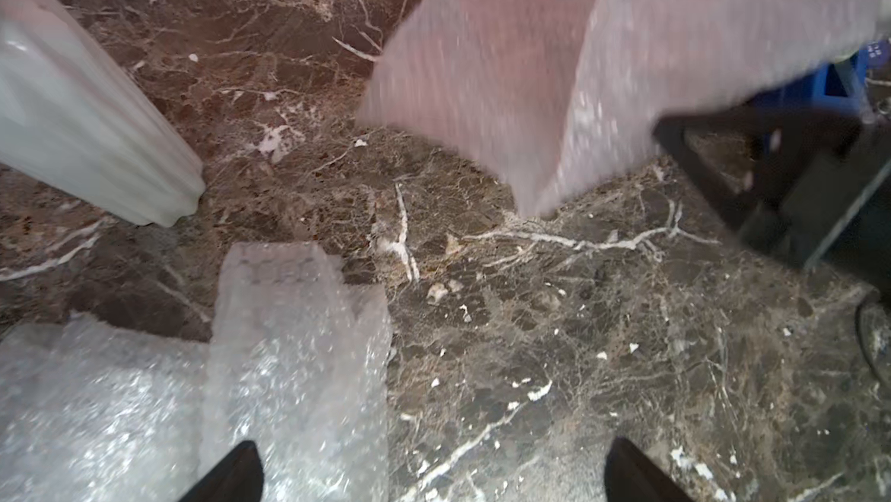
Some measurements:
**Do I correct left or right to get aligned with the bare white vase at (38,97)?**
The bare white vase at (38,97)? left.

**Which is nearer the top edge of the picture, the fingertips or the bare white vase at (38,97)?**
The bare white vase at (38,97) is nearer the top of the picture than the fingertips.

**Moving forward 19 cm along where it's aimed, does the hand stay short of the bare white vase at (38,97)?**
no

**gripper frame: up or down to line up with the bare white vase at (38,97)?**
Shift up.

